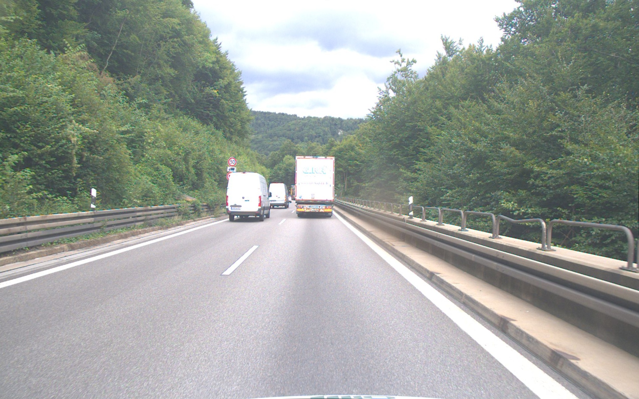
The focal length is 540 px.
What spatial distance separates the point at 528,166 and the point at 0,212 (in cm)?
1607

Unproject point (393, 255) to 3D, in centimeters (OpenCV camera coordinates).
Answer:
(180, 149, 1415)

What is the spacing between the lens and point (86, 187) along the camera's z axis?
754 inches

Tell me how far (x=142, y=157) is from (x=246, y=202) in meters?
5.91

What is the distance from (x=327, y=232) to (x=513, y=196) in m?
7.58

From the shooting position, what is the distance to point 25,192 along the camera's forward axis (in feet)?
45.4

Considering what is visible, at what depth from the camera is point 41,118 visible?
15953mm

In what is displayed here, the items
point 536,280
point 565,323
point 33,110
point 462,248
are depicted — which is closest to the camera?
point 565,323

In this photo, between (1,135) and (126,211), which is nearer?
(1,135)

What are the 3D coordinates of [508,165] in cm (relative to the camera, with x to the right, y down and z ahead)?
(739, -119, 2162)

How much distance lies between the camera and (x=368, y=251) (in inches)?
594

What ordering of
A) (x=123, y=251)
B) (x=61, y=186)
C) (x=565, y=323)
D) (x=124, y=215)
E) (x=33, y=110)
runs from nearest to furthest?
1. (x=565, y=323)
2. (x=123, y=251)
3. (x=33, y=110)
4. (x=61, y=186)
5. (x=124, y=215)

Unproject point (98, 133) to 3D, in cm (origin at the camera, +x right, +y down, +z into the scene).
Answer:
(-764, -201, 1815)

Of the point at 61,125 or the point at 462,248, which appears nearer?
the point at 462,248

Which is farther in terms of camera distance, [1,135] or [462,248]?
[1,135]

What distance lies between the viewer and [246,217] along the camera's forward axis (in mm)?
29908

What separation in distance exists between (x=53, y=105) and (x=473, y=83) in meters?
40.1

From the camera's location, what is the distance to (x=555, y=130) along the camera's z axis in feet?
57.5

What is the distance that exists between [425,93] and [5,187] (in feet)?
171

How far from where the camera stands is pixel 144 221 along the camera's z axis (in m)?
21.0

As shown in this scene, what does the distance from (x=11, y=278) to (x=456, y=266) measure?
8556mm

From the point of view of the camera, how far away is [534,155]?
22.3 meters

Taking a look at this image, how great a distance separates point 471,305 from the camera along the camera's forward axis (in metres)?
7.67
